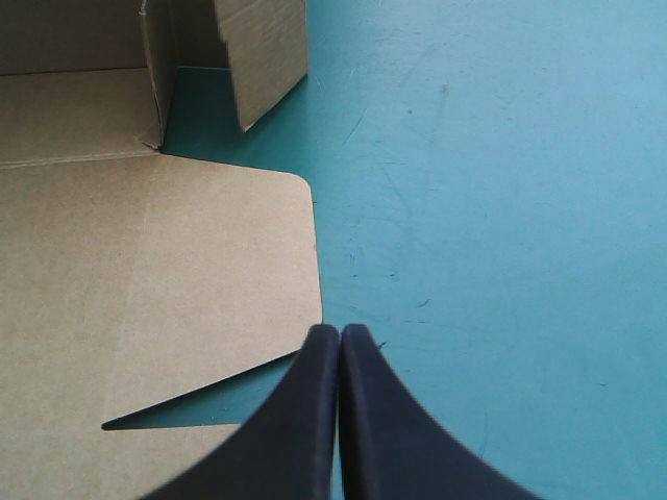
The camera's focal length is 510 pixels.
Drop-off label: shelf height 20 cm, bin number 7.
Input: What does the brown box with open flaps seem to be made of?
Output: Cardboard.
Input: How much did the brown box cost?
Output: Can't tell from the photo.
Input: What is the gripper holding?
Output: The gripper doesn't appear to be holding anything.
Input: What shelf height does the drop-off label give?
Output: The label gives a shelf height of 20 cm.
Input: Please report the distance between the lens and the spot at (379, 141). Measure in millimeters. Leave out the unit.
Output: 344
